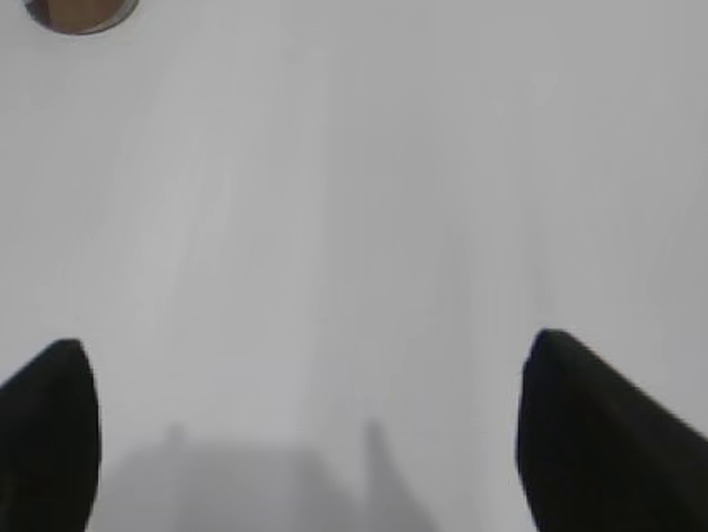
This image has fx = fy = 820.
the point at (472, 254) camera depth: 32.8 centimeters
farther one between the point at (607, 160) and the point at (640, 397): the point at (607, 160)
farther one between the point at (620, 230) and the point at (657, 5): the point at (657, 5)
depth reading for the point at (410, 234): 33.1 centimeters
